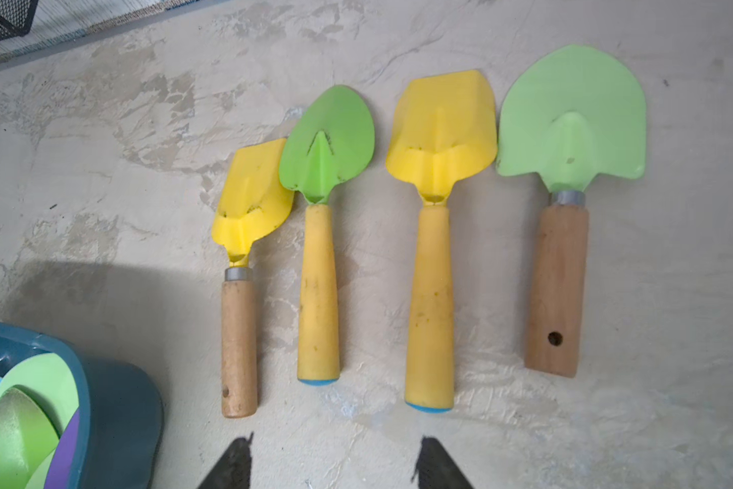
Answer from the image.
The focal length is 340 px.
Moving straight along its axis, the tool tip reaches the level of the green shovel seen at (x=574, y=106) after 154 millimetres.
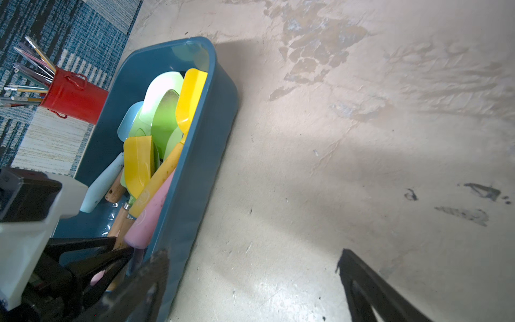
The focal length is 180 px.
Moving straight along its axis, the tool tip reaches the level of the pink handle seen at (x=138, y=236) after 77 millimetres.
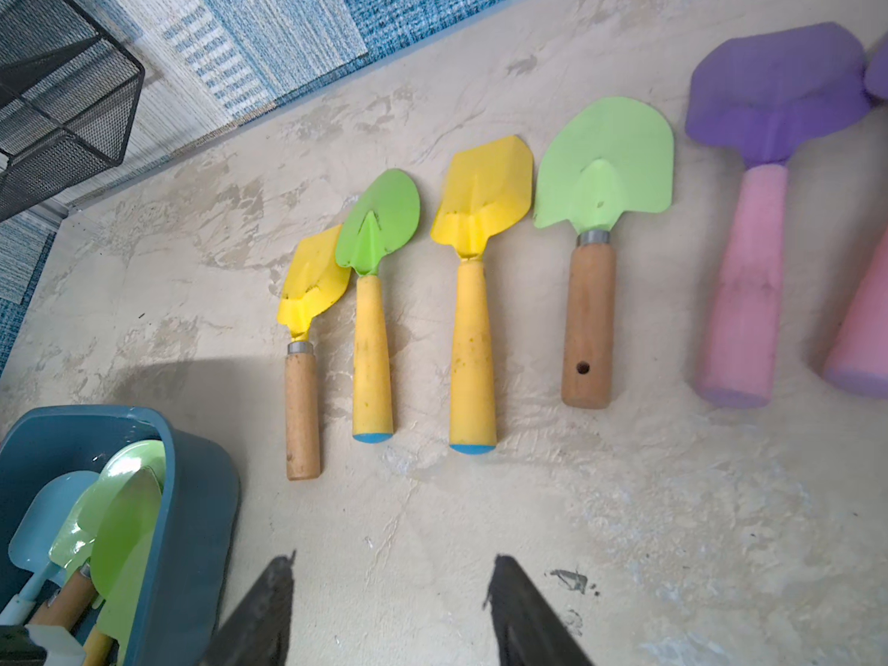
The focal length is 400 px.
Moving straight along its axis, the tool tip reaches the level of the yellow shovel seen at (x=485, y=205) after 194 millimetres.
